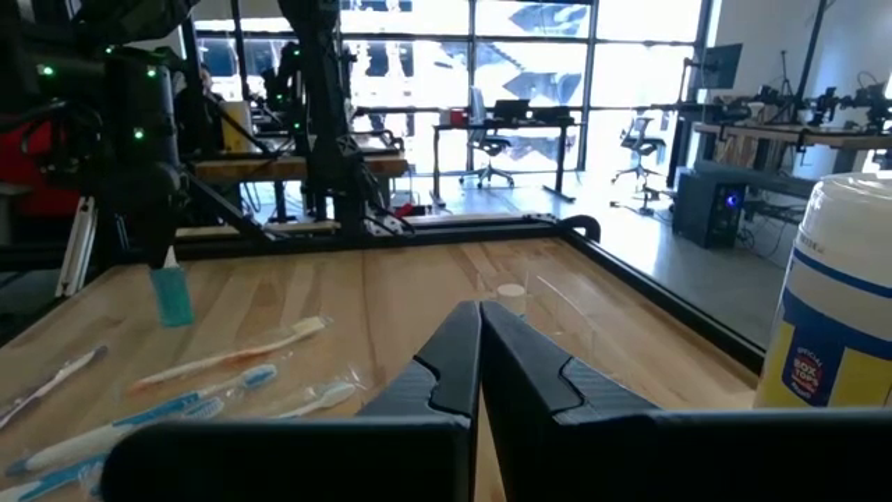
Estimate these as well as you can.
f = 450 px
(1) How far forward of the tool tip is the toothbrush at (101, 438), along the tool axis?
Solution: Roughly 16.0cm ahead of the tips.
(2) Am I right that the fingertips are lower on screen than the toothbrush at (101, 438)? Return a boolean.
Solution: False.
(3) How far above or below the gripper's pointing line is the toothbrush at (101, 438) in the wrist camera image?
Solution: The toothbrush at (101, 438) is 19.1cm down.
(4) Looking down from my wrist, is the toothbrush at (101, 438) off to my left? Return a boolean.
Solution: true
